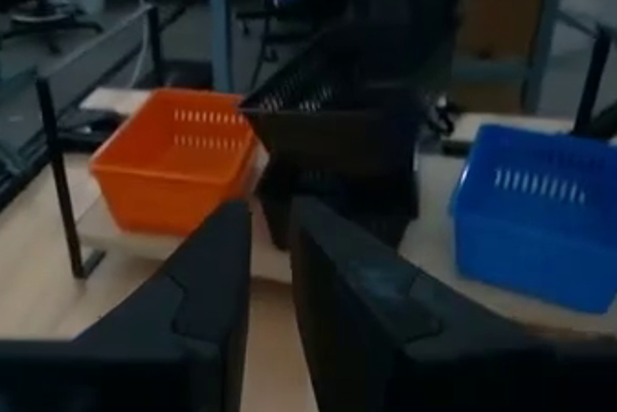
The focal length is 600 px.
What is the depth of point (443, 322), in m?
0.062
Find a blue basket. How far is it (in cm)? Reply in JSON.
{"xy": [546, 203], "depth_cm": 48.9}
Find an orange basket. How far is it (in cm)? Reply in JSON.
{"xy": [175, 146], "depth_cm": 57.4}
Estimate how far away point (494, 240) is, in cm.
38.5
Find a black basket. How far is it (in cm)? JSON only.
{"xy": [347, 122], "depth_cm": 37.6}
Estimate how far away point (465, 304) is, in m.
0.067
